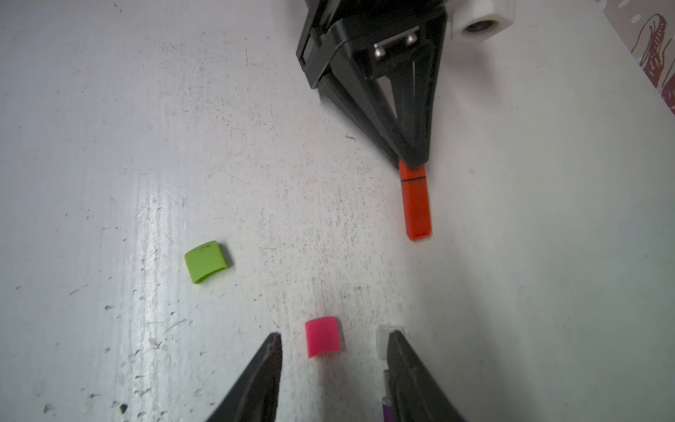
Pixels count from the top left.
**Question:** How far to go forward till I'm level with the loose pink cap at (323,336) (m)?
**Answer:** 0.027 metres.

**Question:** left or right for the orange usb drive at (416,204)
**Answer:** Right.

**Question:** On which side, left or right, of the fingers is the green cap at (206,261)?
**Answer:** Left.

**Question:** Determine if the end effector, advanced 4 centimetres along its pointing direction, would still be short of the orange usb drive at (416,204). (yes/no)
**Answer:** Yes.

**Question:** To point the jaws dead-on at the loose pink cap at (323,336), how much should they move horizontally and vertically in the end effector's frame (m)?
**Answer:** Left 0.007 metres; down 0.031 metres.

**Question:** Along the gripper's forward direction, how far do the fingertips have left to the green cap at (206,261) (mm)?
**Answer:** 45 millimetres.

